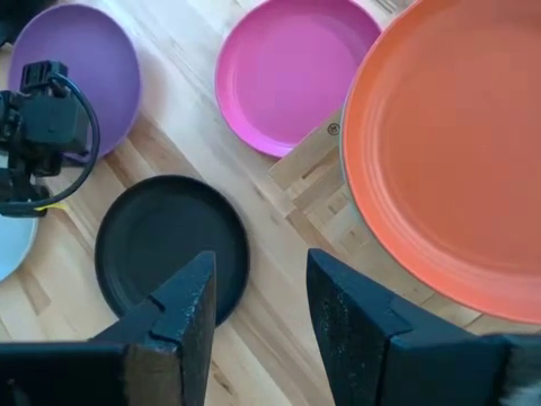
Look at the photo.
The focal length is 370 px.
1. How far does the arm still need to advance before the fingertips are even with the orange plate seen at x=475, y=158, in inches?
Estimated 4.3 inches.
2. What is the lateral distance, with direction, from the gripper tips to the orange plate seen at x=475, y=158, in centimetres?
That's 13.1 centimetres right.
